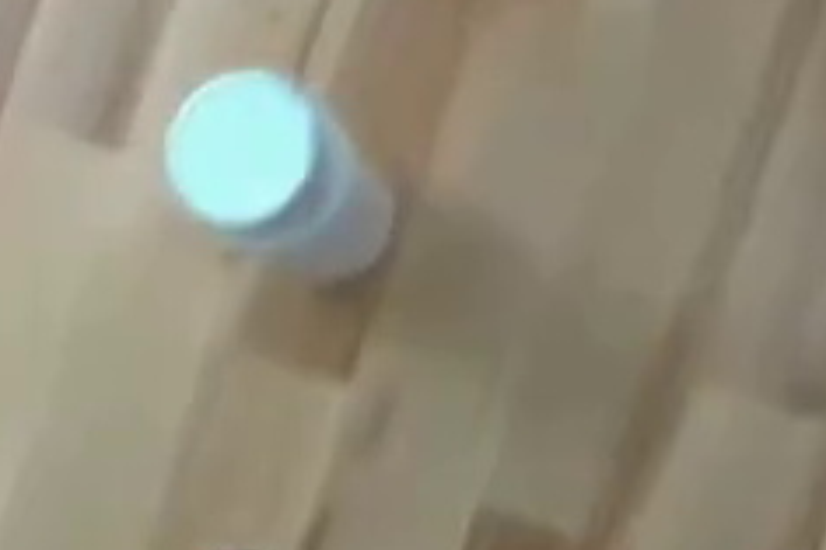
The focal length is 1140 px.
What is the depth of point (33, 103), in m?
0.344
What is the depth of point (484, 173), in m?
0.313
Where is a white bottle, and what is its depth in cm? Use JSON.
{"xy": [271, 176], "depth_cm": 25.1}
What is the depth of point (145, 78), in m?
0.336
